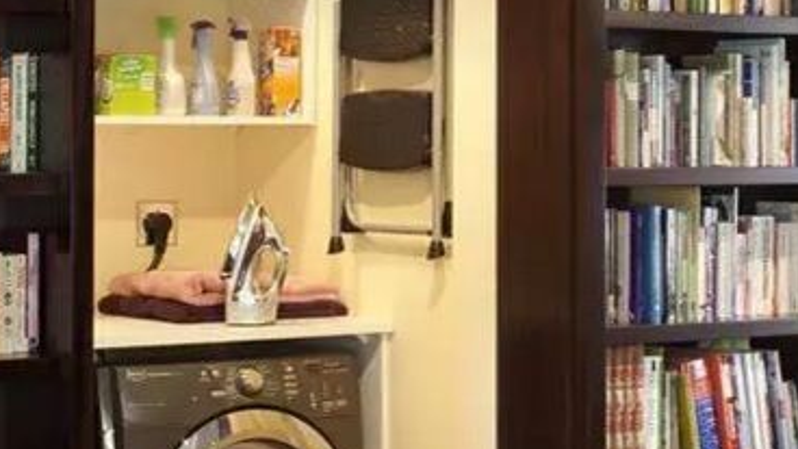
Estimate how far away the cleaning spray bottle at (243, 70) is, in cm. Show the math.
Edges: (242, 25), (241, 118)
True size across the line of sight ~ 21.6 cm
Size in the image = sqrt((242 - 241)**2 + (118 - 25)**2) = 93 px
Focal length ~ 2520 px
Depth = focal length * true size / size in the image = 2520 * 21.6 / 93 = 585.3 cm
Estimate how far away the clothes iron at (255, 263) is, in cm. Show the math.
Edges: (263, 204), (237, 327)
True size across the line of sight ~ 27.2 cm
Size in the image = sqrt((263 - 237)**2 + (327 - 204)**2) = 126 px
Depth = focal length * true size / size in the image = 2520 * 27.2 / 126 = 544.0 cm
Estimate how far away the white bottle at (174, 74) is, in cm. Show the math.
Edges: (172, 18), (172, 118)
True size across the line of sight ~ 23.0 cm
Size in the image = 118 - 18 = 100 px
Depth = focal length * true size / size in the image = 2520 * 23.0 / 100 = 579.6 cm
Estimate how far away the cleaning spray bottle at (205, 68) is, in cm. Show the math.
Edges: (205, 19), (205, 117)
True size across the line of sight ~ 22.7 cm
Size in the image = 117 - 19 = 98 px
Depth = focal length * true size / size in the image = 2520 * 22.7 / 98 = 583.7 cm
